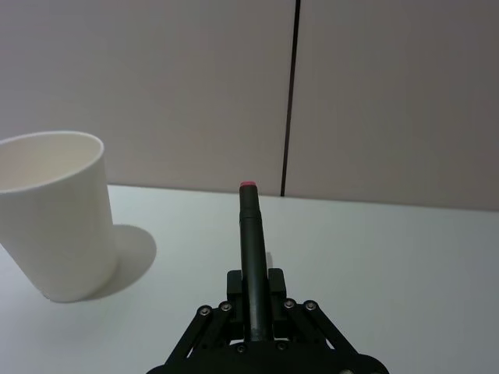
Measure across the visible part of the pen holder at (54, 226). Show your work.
Real span ≈ 14.0 cm
Edge pixels: (44, 133), (64, 301)
Apparent span = √((64 − 44)² + (301 − 133)²) = 169 px
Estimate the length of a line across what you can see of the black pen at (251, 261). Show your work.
Real span ≈ 1.3 cm
Edge pixels: (241, 262), (265, 260)
Apparent span = √((265 − 241)² + (262 − 260)²) = 24 px
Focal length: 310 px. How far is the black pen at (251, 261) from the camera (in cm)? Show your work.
Depth = focal length × real span / apparent span = 310 × 1.3 / 24 = 16.8 cm
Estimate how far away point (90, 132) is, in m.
0.357
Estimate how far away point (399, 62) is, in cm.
27.7
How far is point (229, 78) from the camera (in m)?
0.304
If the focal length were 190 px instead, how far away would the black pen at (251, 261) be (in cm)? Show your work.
Depth = focal length × real span / apparent span = 190 × 1.3 / 24 = 10.3 cm
